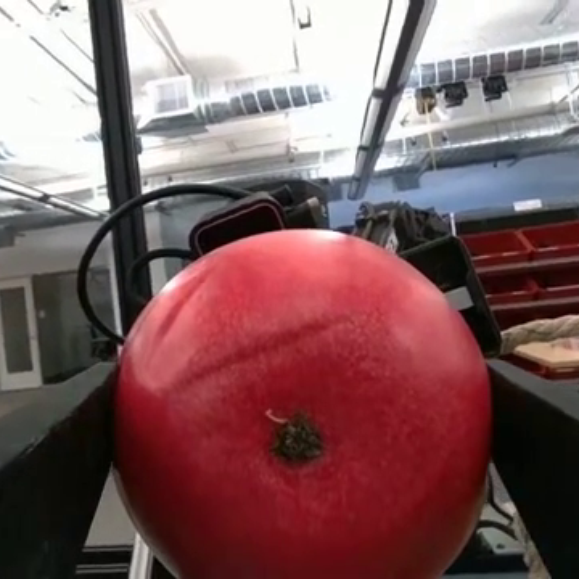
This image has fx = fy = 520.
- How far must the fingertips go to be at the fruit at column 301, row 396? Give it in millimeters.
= 26
